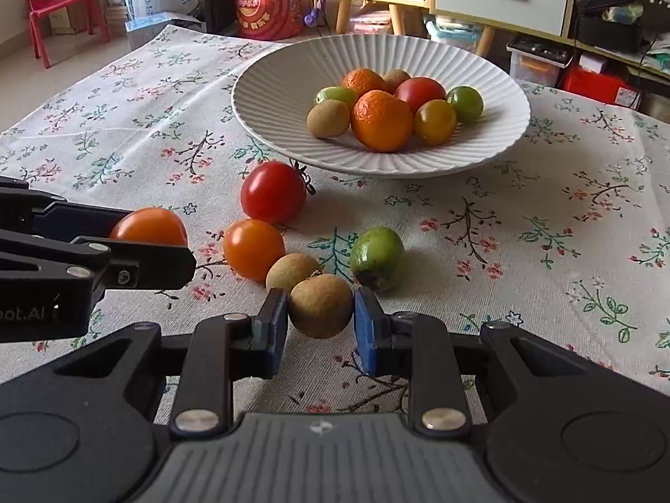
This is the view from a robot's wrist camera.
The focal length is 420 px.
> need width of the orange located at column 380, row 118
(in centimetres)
approximately 4.0 centimetres
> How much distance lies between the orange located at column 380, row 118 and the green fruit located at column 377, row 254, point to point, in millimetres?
approximately 100 millimetres
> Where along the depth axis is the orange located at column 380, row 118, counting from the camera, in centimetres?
approximately 25.3 centimetres
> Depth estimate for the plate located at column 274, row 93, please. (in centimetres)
approximately 29.9 centimetres
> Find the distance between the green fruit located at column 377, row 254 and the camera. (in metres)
approximately 0.188 metres
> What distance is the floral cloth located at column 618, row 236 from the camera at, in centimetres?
approximately 20.8 centimetres
